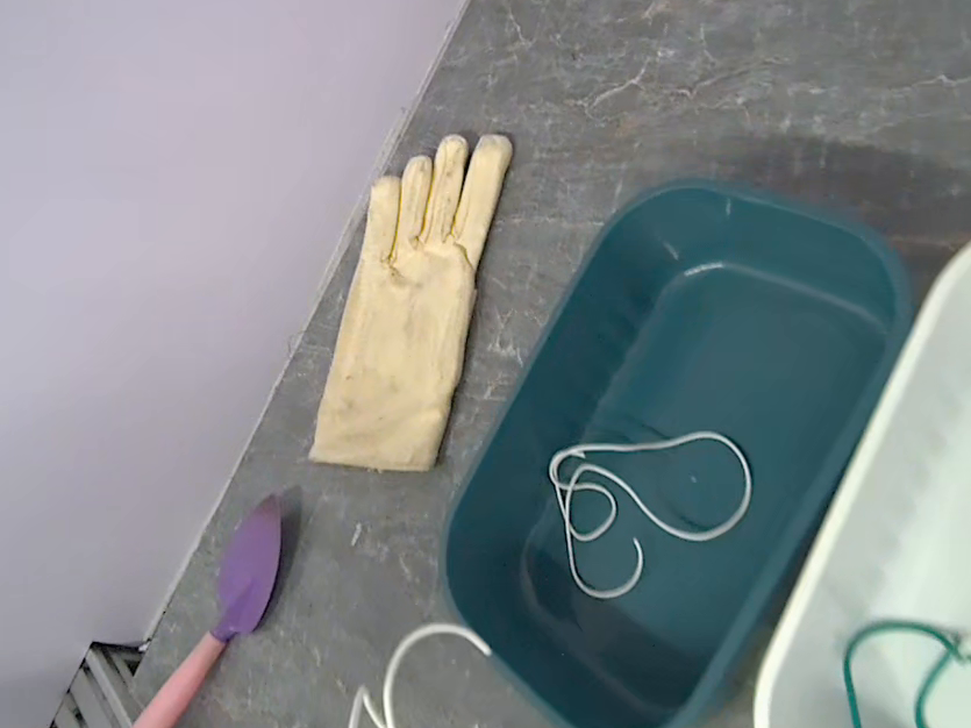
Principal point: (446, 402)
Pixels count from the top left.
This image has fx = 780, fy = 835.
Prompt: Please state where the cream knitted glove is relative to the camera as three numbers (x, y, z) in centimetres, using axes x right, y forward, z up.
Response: (-5.1, 57.1, 2.2)

